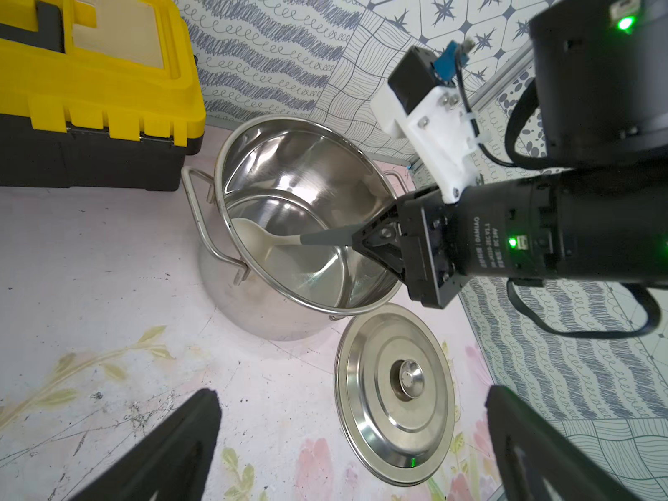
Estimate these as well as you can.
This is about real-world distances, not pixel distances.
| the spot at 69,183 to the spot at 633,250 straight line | 52 cm. |
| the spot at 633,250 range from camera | 11 cm. |
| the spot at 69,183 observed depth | 36 cm. |
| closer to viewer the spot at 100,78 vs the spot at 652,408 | The spot at 100,78. |
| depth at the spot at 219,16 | 41 cm. |
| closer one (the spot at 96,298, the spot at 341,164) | The spot at 96,298. |
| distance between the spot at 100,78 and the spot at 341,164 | 29 cm. |
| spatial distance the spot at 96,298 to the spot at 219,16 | 39 cm. |
